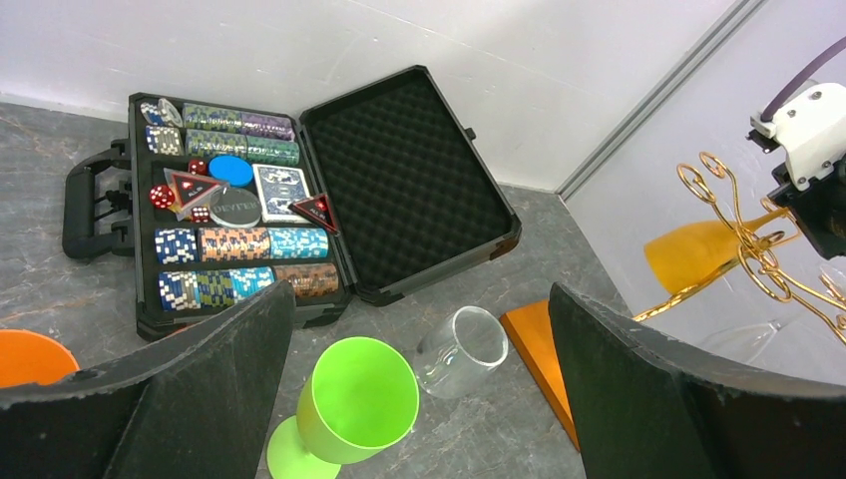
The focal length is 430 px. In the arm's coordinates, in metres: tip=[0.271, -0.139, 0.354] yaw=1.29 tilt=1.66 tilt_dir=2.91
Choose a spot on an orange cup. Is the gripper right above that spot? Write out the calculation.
Orange cup: at (36, 361)
Where the gripper would land: below the picture
Offset right in the picture ≈ -0.151 m
Offset up in the picture ≈ 0.030 m
Picture right, in the arm's axes = (cos(yaw), sin(yaw)) = (cos(1.29), sin(1.29)) = (0.277, 0.961)
Picture up, in the arm's axes = (-sin(yaw), cos(yaw)) = (-0.961, 0.277)
Move = offset right × picture right + offset up × picture up = -0.151 × (0.277, 0.961) + 0.030 × (-0.961, 0.277) = (-0.071, -0.137) m
Goal = tip + move = (0.271, -0.139) + (-0.071, -0.137) = (0.200, -0.276) m
Distance to move = √((-0.071)² + (-0.137)²) = 0.154 m
Lined up (within 0.02 m)? 0.154 ≥ 0.02, so no
